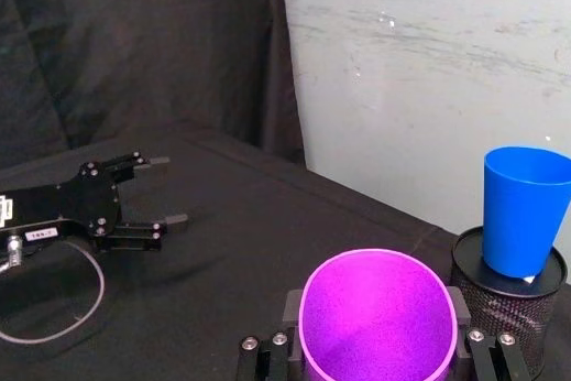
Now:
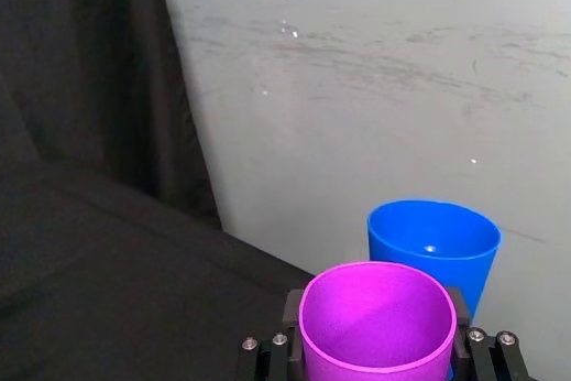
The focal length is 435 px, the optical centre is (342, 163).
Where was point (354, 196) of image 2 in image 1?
[433, 168]
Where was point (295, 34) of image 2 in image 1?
[392, 23]
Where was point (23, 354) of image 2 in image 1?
[207, 249]
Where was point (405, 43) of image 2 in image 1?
[494, 33]
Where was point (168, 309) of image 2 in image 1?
[305, 231]
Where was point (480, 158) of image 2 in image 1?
[554, 135]
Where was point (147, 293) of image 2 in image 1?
[286, 219]
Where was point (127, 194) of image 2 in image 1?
[251, 150]
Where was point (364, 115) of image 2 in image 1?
[450, 95]
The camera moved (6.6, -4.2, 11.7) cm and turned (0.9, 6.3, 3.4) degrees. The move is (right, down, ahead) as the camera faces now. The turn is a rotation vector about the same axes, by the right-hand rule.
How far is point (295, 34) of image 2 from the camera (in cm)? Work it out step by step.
In image 1: (392, 23)
Lens distortion: small
Corrected for the turn = (392, 23) rotated by (-0.9, -6.3, -3.4) degrees = (336, 30)
Disparity in x = 336 - 295 = 41 px
Pixels from centre = 336 - 342 = -6 px
Depth = (focal length · move right - pixels from centre · move ahead) / disparity = (435 · 6.6 - (-6) · 11.7) / 41 = (2871 - (-70.2)) / 41 = 2941.2 / 41 = 71.7 cm
